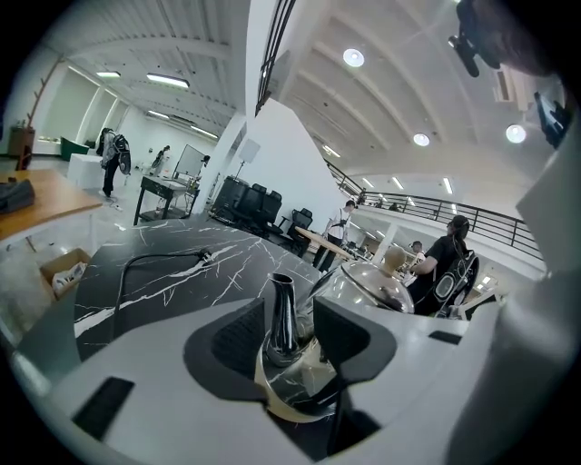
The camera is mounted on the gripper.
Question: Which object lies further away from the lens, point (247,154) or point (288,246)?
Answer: point (288,246)

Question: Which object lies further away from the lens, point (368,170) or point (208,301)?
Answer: point (368,170)

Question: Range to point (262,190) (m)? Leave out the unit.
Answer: 2.96

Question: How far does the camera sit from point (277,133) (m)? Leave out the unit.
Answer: 3.38

